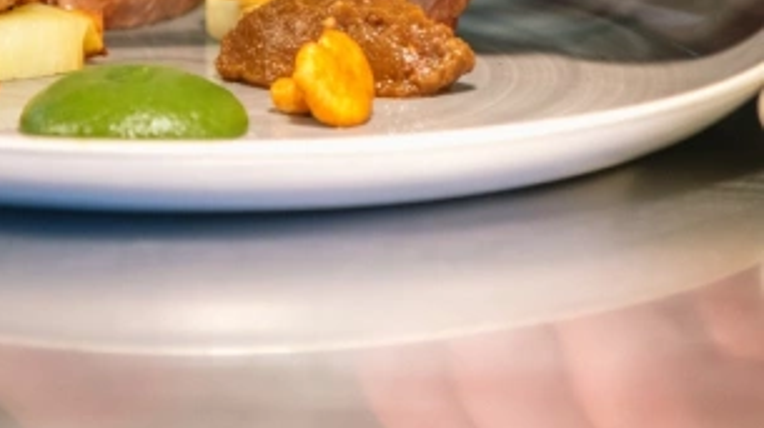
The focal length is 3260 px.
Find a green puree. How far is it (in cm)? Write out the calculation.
Location: (134, 106)
Edge pixels: (26, 106), (244, 108)
Size in the image = √((244 - 26)² + (108 - 106)²) = 218 px
True size ≈ 5.6 cm
Depth = focal length · true size / size in the image = 3260 · 5.6 / 218 = 83.7 cm
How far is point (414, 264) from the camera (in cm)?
81.3
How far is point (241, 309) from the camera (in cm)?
78.0
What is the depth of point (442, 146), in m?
0.814
